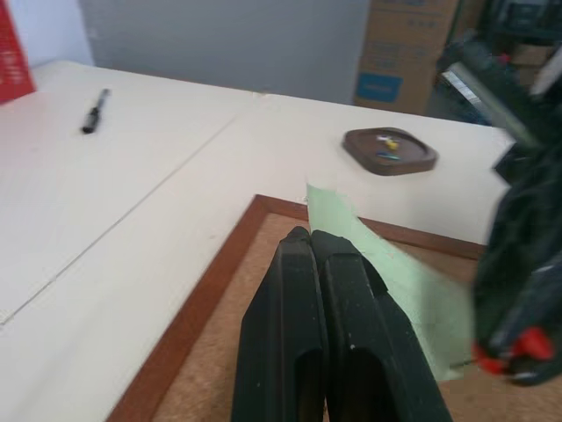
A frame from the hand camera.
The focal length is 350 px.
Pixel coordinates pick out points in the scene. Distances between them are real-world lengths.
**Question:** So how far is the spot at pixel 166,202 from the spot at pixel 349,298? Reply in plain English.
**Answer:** The distance separating the spot at pixel 166,202 and the spot at pixel 349,298 is roughly 27.3 cm.

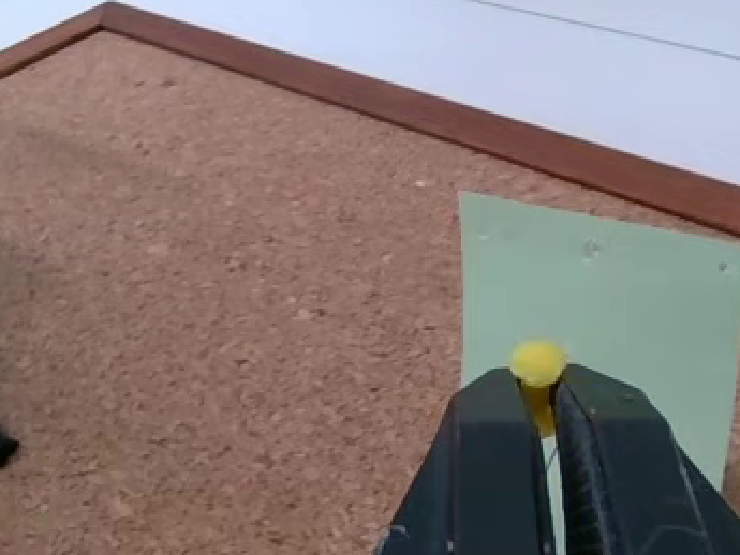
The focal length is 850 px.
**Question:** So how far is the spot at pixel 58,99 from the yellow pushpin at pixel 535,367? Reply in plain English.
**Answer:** The distance separating the spot at pixel 58,99 and the yellow pushpin at pixel 535,367 is roughly 26.9 cm.

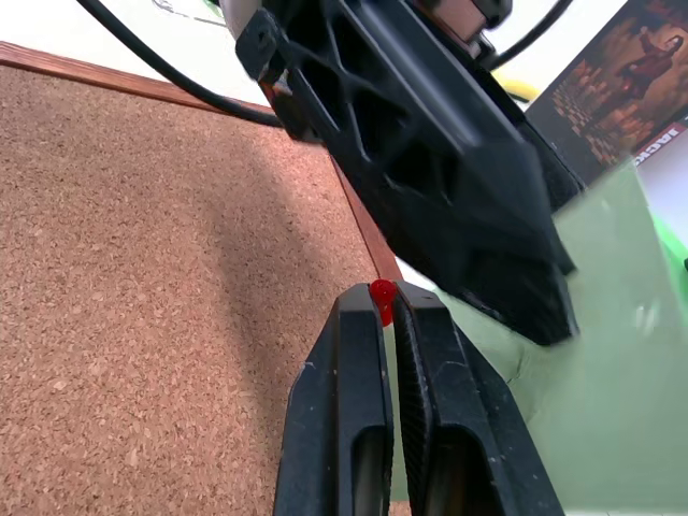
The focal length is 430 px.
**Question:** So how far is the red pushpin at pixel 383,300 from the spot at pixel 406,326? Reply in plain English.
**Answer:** The distance separating the red pushpin at pixel 383,300 and the spot at pixel 406,326 is roughly 1.1 cm.

